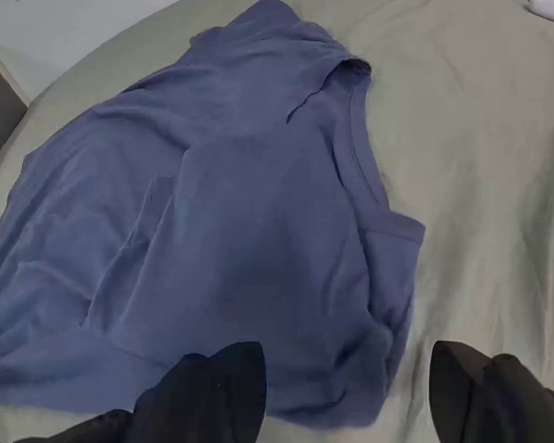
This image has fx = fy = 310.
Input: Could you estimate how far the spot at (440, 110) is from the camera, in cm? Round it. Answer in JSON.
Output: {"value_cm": 22}
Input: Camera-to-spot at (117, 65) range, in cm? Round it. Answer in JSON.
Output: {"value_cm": 61}
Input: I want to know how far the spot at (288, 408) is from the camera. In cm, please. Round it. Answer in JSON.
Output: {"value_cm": 15}
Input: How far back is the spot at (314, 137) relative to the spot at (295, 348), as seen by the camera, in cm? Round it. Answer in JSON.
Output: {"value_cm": 8}
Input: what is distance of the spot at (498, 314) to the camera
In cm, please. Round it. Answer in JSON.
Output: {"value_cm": 13}
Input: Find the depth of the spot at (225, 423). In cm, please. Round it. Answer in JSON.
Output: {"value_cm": 8}
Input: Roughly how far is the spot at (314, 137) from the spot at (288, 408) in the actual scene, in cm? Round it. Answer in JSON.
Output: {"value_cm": 19}
